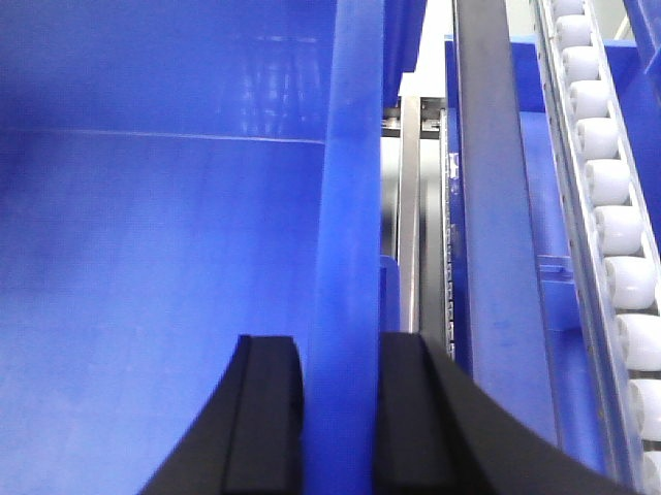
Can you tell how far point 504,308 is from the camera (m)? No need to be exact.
0.26 m

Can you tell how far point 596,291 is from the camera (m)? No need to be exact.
0.30 m

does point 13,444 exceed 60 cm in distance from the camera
no

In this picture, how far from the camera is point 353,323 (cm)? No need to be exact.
12 cm

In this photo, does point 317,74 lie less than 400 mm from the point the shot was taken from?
yes

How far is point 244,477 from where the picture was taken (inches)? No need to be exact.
3 in

